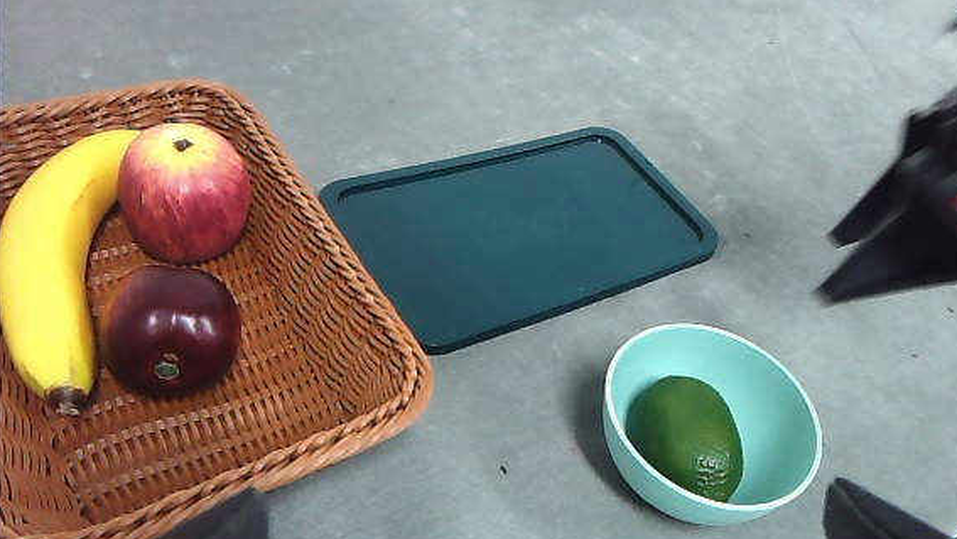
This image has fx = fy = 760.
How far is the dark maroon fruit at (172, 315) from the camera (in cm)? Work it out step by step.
Real size ≈ 6.5 cm
Endpoints: (172, 267), (172, 397)
Size in pixels = 397 − 267 = 130 px
Depth = focal length × real size / size in pixels = 760 × 6.5 / 130 = 38.0 cm
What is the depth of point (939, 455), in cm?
49.5
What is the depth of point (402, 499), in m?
0.398
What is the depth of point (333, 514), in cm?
38.5
